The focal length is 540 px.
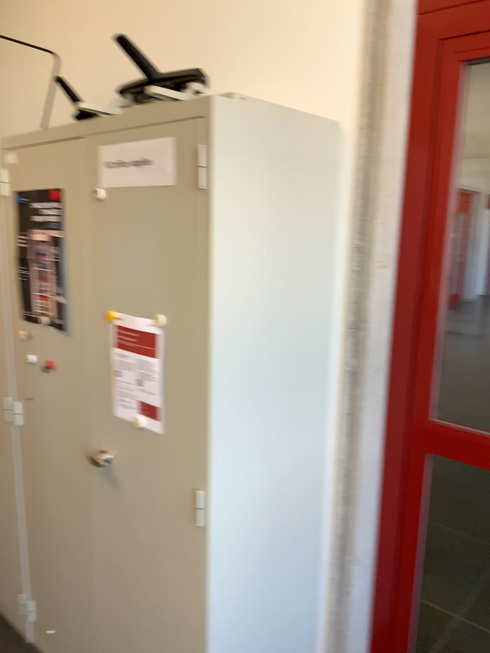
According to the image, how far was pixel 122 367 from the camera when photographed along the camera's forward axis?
4.69 ft

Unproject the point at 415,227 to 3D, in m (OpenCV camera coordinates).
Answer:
(0.47, -0.25, 1.47)

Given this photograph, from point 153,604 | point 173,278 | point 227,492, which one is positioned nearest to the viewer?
point 173,278

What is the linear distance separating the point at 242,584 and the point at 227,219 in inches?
38.9

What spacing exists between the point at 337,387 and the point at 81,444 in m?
0.78

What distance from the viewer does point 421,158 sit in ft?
4.72

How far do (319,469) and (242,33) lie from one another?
1384 mm

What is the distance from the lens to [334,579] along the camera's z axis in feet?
5.67

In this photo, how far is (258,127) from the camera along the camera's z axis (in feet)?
4.15

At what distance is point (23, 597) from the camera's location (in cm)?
204

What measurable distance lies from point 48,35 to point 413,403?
217 cm

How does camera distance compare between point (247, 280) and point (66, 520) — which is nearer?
point (247, 280)

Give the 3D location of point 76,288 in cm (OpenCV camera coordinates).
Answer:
(-47, -9, 153)

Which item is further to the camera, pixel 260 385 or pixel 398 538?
pixel 398 538

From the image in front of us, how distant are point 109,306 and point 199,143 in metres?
0.51

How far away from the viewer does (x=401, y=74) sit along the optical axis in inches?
57.1

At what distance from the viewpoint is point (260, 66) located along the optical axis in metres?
1.66

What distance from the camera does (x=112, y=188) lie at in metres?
1.37

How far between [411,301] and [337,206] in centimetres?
33

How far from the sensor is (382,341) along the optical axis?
158cm

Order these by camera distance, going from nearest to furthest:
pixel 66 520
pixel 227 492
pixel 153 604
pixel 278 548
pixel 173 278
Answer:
pixel 173 278, pixel 227 492, pixel 153 604, pixel 278 548, pixel 66 520

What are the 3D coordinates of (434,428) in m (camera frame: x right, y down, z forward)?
(0.53, 0.30, 1.51)

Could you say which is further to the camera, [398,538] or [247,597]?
[398,538]
